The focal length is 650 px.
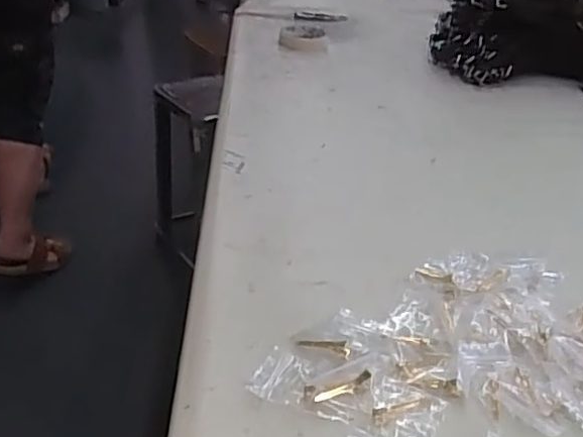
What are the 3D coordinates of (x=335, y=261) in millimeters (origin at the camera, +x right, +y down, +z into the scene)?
(39, 39, 573)

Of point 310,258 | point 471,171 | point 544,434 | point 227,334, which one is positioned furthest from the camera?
point 471,171

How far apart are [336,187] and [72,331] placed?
4.583 ft

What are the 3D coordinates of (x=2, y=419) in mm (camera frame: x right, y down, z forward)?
(-804, 570, 1904)

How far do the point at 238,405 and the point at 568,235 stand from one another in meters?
0.410

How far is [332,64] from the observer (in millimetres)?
1104

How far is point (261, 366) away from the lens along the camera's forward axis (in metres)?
0.448

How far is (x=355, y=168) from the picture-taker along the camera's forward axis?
76.9 cm

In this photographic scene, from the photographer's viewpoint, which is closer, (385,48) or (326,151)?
(326,151)

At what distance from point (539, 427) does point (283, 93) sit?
69.6 cm

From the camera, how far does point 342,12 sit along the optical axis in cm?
136.9

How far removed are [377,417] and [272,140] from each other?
488 millimetres

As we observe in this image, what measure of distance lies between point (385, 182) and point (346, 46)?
55.1cm

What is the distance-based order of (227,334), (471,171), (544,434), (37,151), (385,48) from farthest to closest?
(37,151)
(385,48)
(471,171)
(227,334)
(544,434)

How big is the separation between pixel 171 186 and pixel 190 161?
0.137 meters

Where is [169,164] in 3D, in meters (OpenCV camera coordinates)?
(-0.338, -0.150, 1.929)

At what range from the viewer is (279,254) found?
1.933ft

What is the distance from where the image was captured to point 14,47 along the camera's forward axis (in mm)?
1772

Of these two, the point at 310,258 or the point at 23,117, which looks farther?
the point at 23,117

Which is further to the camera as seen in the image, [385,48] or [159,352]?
[159,352]

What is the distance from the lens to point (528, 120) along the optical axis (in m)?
0.906

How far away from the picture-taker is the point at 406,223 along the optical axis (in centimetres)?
65.8

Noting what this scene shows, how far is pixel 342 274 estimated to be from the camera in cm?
55.8
